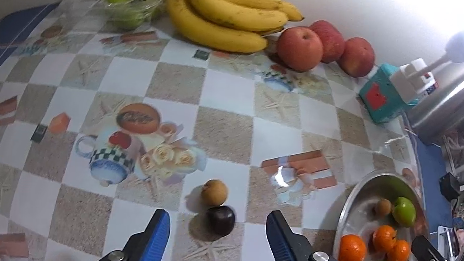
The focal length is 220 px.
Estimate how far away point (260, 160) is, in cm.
24.2
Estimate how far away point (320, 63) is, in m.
0.347
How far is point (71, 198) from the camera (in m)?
0.191
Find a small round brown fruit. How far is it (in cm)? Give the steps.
Location: (215, 191)
Edge pixels: (214, 179), (214, 206)
Span in the image = 206 - 179 = 27 px
Physical span ≈ 2.5 cm
Depth = focal length · physical span / span in the image = 220 · 2.5 / 27 = 20.4 cm
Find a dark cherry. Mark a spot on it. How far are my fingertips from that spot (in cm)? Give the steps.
Where the fingertips would meet: at (215, 213), depth ≈ 13.1 cm
Dark cherry: at (221, 218), depth ≈ 19.0 cm
Forward = object depth - fingertip depth = 19.0 - 13.1 = 5.9 cm
Right of the fingertips ≈ 0.5 cm
Down from the fingertips ≈ 2.0 cm
Distance = √(forward² + right² + down²) = √(5.9² + 0.5² + 2.0²) = 6.2 cm
